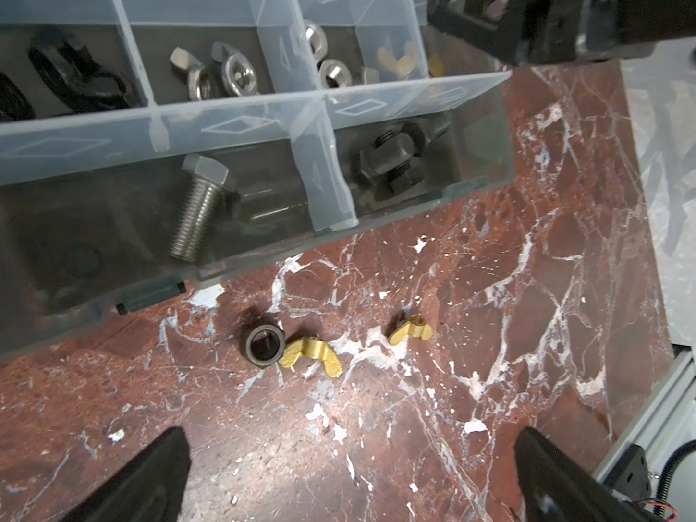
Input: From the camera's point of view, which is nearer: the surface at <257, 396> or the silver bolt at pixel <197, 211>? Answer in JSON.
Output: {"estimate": "silver bolt at pixel <197, 211>"}
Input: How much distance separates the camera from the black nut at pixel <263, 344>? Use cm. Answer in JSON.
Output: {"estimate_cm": 19.7}
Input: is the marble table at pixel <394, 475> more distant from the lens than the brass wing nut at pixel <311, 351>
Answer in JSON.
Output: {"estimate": true}
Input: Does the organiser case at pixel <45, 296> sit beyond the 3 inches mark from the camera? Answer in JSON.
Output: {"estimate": true}
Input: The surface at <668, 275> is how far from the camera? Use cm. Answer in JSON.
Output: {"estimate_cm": 49.1}
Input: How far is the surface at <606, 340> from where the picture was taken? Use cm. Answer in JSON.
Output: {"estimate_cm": 38.4}
